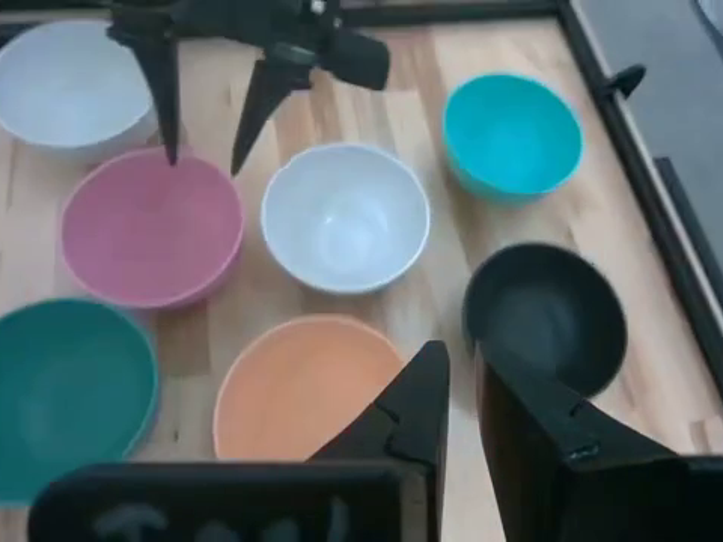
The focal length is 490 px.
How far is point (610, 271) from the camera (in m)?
0.54
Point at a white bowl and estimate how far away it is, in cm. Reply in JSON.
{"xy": [345, 213], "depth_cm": 49.8}
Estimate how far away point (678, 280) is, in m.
0.54
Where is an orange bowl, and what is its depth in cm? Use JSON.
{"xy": [309, 375], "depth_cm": 42.5}
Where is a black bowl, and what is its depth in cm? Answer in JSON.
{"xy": [543, 309], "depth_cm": 48.8}
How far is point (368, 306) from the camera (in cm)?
48.8
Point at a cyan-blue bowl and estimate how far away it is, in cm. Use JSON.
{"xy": [512, 128], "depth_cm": 56.0}
